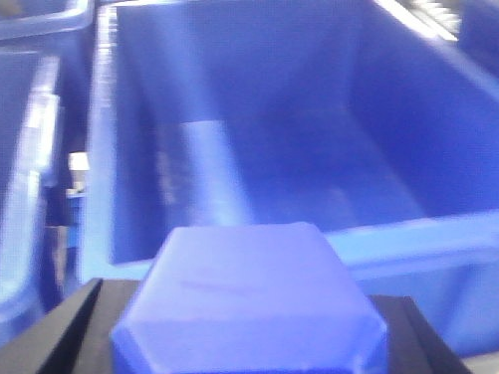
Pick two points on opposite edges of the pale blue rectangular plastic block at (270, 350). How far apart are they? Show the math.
Real span: about 4.0 cm
Endpoints: (114, 350), (385, 350)
Span in the image = 385 - 114 = 271 px
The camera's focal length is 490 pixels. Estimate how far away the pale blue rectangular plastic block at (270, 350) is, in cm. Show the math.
Distance from the camera = focal length * real span / span in the image = 490 * 4.0 / 271 = 7.2 cm
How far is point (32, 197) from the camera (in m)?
0.340
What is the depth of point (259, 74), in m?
0.673
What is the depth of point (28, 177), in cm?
36.0
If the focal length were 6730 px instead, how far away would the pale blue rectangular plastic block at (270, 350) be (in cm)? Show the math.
Distance from the camera = focal length * real span / span in the image = 6730 * 4.0 / 271 = 99.3 cm
